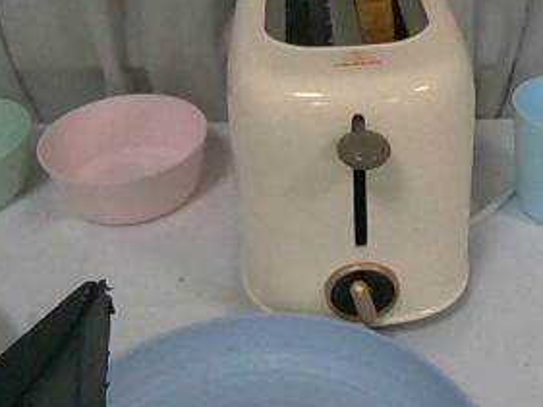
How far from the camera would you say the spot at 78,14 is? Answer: approx. 57.6 cm
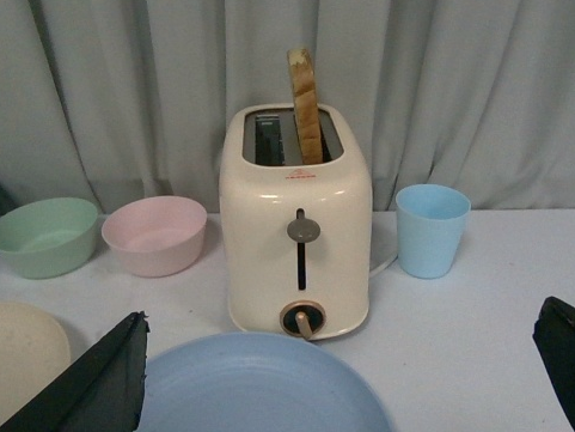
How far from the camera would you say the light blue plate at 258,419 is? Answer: approx. 36.6 cm
